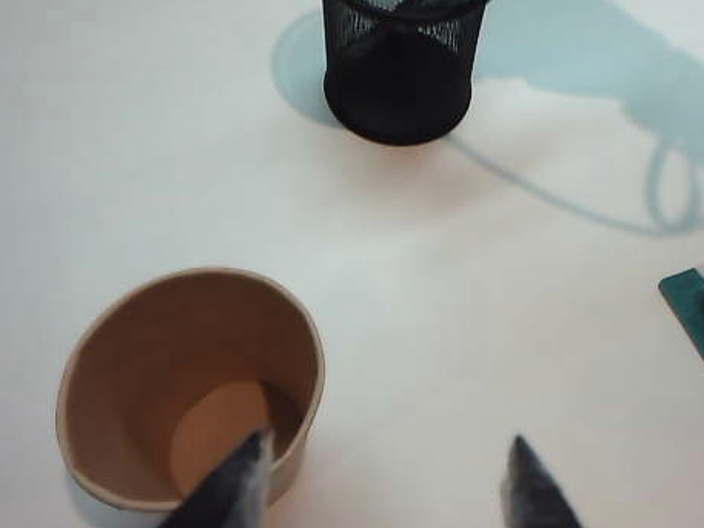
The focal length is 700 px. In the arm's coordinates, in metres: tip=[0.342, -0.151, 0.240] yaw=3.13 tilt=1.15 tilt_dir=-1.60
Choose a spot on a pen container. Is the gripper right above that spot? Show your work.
Pen container: at (402, 26)
Spot straight below the gripper: below the image
Error right in the image ≈ -0.010 m
Error up in the image ≈ 0.207 m
Image right, in the arm's axes = (cos(yaw), sin(yaw)) = (cos(3.13), sin(3.13)) = (-1.000, 0.012)
Image up, in the arm's axes = (-sin(yaw), cos(yaw)) = (-0.012, -1.000)
Move = error right × image right + error up × image up = -0.010 × (-1.000, 0.012) + 0.207 × (-0.012, -1.000) = (0.008, -0.207) m
New position = tip + move = (0.342, -0.151) + (0.008, -0.207) = (0.350, -0.358) m
Distance to move = √(0.008² + (-0.207)²) = 0.207 m
Lined up (within 0.02 m)? 0.207 ≥ 0.02, so no
